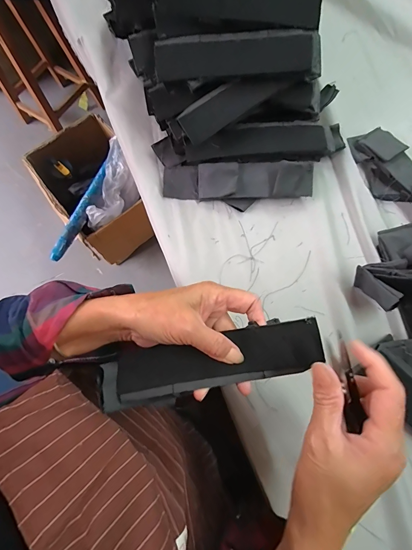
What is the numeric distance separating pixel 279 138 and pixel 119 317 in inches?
11.98

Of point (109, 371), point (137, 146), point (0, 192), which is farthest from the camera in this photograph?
point (0, 192)

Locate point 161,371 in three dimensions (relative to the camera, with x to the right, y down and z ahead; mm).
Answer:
(-40, 87, 272)

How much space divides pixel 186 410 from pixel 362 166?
16.18 inches

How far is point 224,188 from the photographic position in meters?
0.394

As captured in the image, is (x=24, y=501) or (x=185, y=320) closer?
(x=24, y=501)

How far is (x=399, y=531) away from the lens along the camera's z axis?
30.2 centimetres

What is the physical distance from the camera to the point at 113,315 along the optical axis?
10.20 inches

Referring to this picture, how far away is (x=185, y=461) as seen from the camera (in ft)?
1.081

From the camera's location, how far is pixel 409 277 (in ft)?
1.048

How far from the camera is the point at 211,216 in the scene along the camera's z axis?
406mm

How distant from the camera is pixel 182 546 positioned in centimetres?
27.7

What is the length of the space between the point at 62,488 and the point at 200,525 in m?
0.206

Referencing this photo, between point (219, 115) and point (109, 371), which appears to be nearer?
point (109, 371)

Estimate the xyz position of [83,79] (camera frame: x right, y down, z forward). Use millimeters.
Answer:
(-532, -848, 1286)

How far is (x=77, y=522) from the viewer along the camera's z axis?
7.16 inches

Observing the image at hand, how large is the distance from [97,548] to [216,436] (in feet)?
0.908

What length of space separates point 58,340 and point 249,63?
0.377 m

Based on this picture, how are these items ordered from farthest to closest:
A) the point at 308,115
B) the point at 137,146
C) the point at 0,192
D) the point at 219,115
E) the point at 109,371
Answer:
1. the point at 0,192
2. the point at 137,146
3. the point at 308,115
4. the point at 219,115
5. the point at 109,371

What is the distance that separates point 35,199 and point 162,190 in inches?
48.33

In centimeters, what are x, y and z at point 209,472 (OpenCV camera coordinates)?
(0.4, 24.2, 37.1)

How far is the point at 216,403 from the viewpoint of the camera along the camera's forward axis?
1.324 ft
